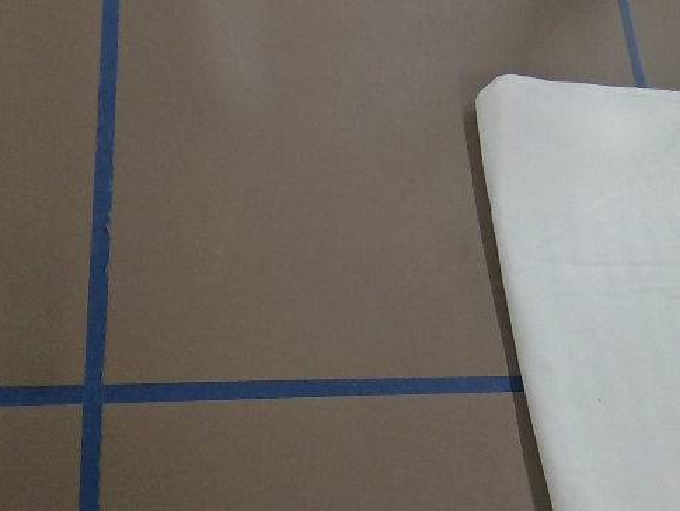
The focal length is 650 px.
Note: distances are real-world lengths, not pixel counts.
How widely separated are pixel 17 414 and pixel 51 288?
0.220ft

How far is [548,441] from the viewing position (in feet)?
1.28

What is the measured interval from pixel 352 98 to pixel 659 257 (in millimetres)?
246

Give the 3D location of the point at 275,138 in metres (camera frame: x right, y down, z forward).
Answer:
(-0.040, -0.073, 0.414)

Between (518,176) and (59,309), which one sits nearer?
(59,309)

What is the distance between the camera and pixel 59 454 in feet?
1.05

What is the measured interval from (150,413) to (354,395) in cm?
11.3

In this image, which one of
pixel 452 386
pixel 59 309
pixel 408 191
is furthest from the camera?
pixel 408 191

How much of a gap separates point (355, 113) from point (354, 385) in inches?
7.11

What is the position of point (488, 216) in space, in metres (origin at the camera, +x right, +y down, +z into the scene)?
(0.100, -0.026, 0.442)

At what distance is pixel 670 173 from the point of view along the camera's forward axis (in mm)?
494

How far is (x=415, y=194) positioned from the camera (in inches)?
16.94

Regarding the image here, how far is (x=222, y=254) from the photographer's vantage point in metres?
0.38

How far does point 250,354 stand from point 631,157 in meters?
0.32

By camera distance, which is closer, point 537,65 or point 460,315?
point 460,315

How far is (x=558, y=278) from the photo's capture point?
435 mm

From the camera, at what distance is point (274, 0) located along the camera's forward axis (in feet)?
1.47

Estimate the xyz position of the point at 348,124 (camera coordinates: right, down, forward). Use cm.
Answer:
(0.6, -8.6, 43.3)

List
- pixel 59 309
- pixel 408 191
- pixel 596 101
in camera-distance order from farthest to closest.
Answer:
pixel 596 101 > pixel 408 191 > pixel 59 309

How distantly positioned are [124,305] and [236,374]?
0.234 feet

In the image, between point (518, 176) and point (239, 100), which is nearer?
point (239, 100)

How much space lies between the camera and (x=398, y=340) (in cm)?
39.1

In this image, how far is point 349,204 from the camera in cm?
41.3
